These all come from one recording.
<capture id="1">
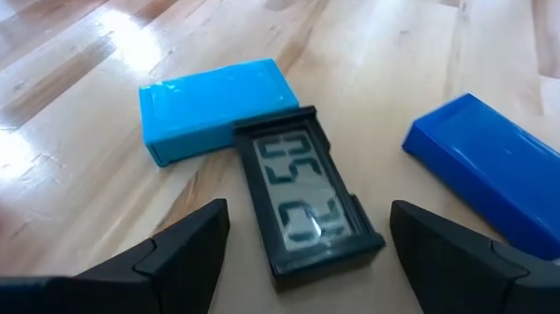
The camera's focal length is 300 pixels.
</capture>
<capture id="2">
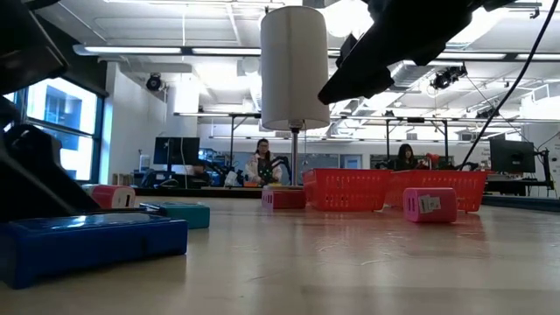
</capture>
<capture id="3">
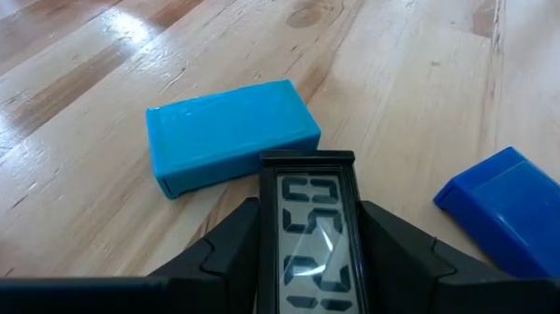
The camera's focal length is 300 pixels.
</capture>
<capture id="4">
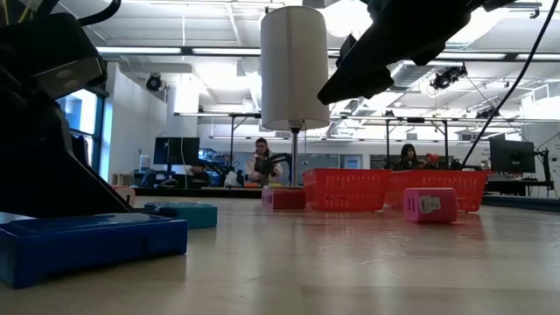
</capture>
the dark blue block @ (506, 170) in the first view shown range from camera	10 centimeters
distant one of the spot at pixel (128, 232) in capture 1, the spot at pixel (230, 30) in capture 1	the spot at pixel (230, 30) in capture 1
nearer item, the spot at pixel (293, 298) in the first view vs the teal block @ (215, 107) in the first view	the spot at pixel (293, 298) in the first view
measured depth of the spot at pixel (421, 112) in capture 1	14 centimeters
